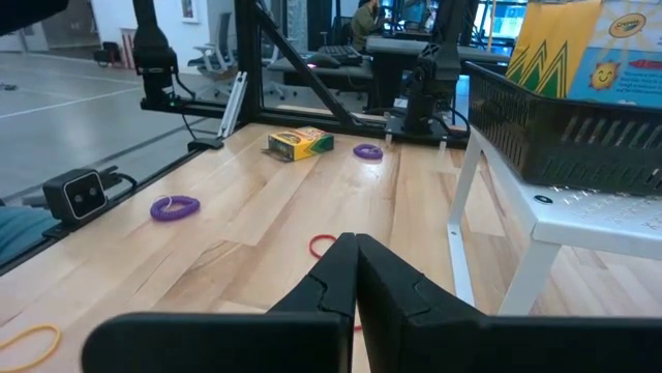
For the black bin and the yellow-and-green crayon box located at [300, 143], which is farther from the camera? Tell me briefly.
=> The yellow-and-green crayon box sits farther back.
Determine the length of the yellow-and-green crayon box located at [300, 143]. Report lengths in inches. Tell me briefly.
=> Probably 4.6 inches.
